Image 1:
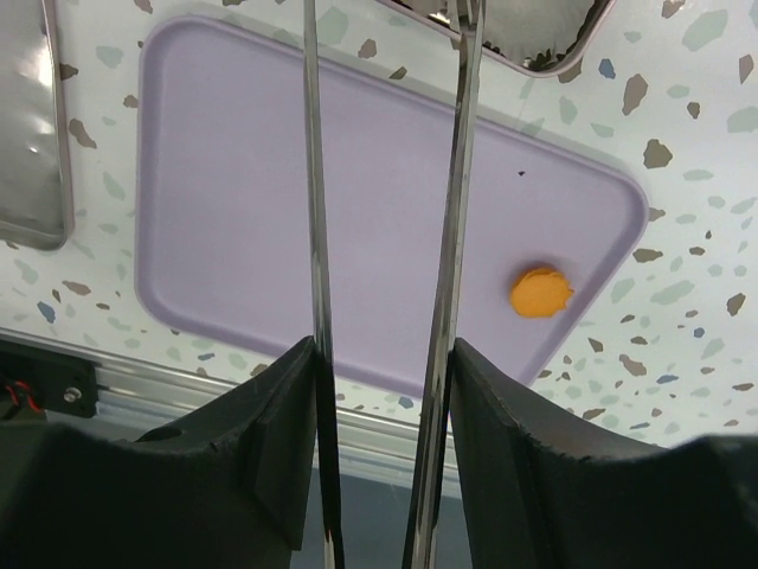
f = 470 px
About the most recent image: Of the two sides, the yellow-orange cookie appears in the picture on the right.
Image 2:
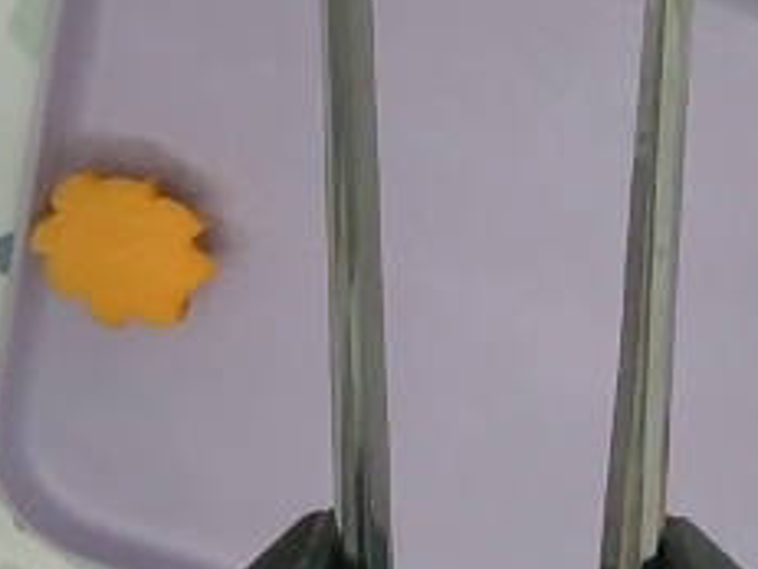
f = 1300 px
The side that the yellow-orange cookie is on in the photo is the left.
